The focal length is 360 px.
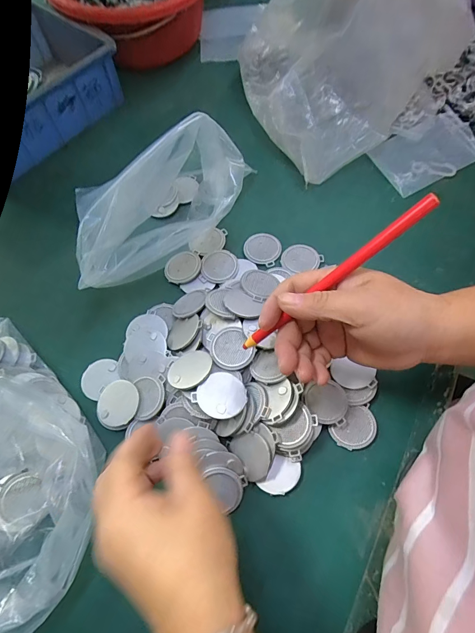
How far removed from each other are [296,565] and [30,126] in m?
0.545

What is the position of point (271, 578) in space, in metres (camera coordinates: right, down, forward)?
(0.026, 0.201, 0.253)

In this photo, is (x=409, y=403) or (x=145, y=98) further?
(x=145, y=98)

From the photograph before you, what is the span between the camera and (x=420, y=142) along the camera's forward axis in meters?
0.452

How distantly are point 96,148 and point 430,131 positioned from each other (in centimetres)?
42.4

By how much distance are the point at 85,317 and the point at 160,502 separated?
242 millimetres

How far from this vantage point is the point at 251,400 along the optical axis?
11.63 inches

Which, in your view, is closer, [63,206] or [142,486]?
[142,486]

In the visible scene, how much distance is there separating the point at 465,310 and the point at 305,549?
21.3 centimetres

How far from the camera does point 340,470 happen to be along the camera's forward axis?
11.28 inches

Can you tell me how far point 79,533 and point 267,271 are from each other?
0.285 m

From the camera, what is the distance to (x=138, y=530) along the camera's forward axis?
0.585 ft

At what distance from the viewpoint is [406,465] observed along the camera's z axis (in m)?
0.287

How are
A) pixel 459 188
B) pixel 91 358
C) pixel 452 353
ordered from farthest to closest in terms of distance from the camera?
1. pixel 459 188
2. pixel 91 358
3. pixel 452 353

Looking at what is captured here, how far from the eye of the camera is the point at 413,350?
238 millimetres

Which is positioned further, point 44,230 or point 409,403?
point 44,230

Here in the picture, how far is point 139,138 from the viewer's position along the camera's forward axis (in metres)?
0.499

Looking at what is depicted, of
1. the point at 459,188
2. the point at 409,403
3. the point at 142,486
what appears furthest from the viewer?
the point at 459,188

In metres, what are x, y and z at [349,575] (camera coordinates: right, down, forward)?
(0.086, 0.200, 0.254)

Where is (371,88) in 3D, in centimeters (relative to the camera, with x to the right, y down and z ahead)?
(16.9, -28.2, 47.3)

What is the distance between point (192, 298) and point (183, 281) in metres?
0.031

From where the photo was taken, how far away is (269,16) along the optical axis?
48.2 cm

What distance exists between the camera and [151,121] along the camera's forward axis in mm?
515
